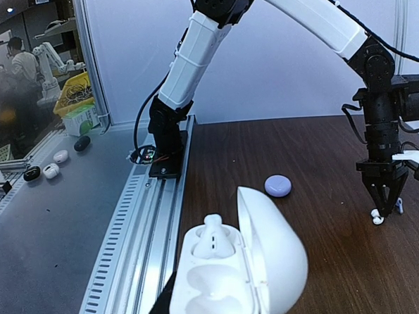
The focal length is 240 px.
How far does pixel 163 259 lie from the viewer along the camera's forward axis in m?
0.32

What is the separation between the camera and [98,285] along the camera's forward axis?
0.29m

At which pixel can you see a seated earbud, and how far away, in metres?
(209, 235), 0.083 metres

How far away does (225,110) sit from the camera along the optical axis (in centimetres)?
72.1

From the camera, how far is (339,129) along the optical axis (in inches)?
23.67

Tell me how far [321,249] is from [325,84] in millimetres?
556

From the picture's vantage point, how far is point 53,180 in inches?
20.30

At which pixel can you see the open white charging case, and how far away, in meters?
(219, 298), 0.062 meters

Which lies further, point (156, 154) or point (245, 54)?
point (245, 54)

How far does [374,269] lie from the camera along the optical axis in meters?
0.26

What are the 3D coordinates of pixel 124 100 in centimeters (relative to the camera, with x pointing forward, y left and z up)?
(71.1, 27.0, 17.9)

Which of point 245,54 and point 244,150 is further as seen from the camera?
point 245,54

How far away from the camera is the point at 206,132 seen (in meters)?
0.65

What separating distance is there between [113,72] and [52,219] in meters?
0.47

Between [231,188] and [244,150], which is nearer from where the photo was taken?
[231,188]

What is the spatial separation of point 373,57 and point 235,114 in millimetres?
499

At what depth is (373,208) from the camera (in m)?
0.35

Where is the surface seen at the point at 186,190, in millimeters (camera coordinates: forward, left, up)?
(457, 43, -64)

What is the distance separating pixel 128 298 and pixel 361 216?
15.39 inches
